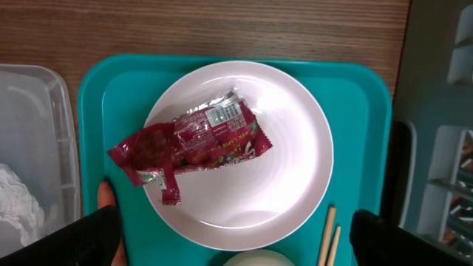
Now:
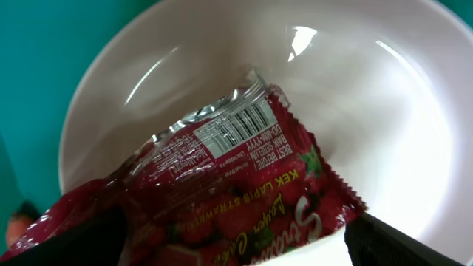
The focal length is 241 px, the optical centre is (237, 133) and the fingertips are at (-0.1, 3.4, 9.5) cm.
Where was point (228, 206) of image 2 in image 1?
[214, 149]
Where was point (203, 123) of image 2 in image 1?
[210, 108]
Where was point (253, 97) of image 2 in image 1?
[233, 101]
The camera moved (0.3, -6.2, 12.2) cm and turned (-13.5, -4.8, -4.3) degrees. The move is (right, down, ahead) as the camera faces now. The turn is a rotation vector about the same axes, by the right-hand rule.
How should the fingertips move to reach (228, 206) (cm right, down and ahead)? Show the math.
Match in image 1: (214, 149)
Lens distortion: small
Without the rotation = (214, 149) rotated by (13.5, 4.8, 4.3) degrees = (235, 91)
Disparity in y = 91 - 206 = -115 px
Pixels from centre = 91 - 133 = -42 px
Depth = (focal length × move down - pixels from centre × move ahead) / disparity = (241 × (-6.2) - (-42) × 12.2) / (-115) = (-1494.2 - (-512.4)) / (-115) = -981.8 / (-115) = 8.5 cm
Right of the camera = (x - centre x) × depth / focal length = (228 - 237) × 8.5 / 241 = -0.3 cm
Down from the camera = (y - centre y) × depth / focal length = (206 - 133) × 8.5 / 241 = 2.6 cm
Offset = (right, down, depth) - fingertips = (-0.3, 2.6, 8.5) - (-0.1, 3.4, 9.5) = (-0.2, -0.8, -1.0) cm
Between the fingers? maybe
